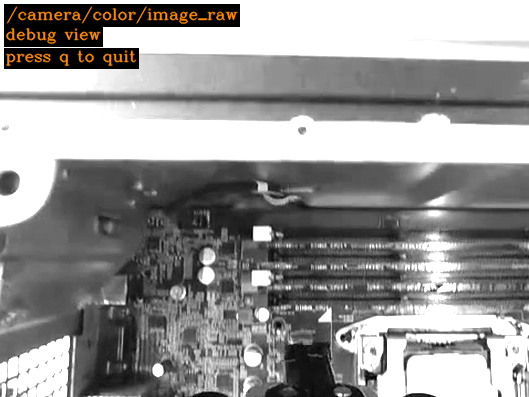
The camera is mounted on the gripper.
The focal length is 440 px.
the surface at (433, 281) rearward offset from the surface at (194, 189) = 4 centimeters
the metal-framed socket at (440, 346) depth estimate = 21 centimeters
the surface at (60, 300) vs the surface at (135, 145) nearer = the surface at (135, 145)
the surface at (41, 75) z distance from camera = 7 centimeters
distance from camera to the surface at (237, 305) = 22 centimeters
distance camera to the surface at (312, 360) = 13 centimeters
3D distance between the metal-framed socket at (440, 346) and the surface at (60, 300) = 17 centimeters
